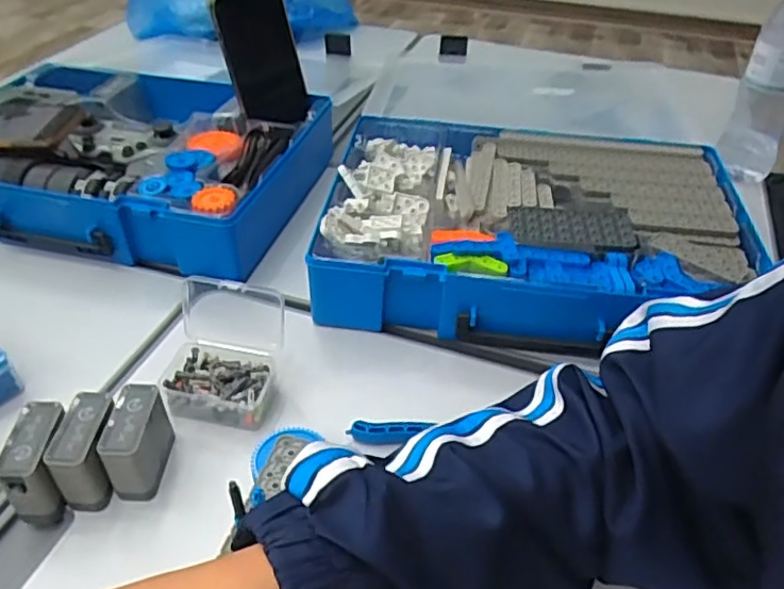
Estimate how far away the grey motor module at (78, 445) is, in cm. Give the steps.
Edges: (80, 393), (79, 511)
Real size ~ 7.4 cm
Apparent size = sqrt((80 - 79)**2 + (511 - 393)**2) = 118 px
Focal length ~ 640 px
Depth = focal length * real size / apparent size = 640 * 7.4 / 118 = 40.1 cm
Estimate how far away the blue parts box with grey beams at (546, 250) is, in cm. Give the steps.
Edges: (320, 218), (772, 262)
Real size ~ 41.1 cm
Apparent size = sqrt((772 - 320)**2 + (262 - 218)**2) = 454 px
Depth = focal length * real size / apparent size = 640 * 41.1 / 454 = 57.9 cm
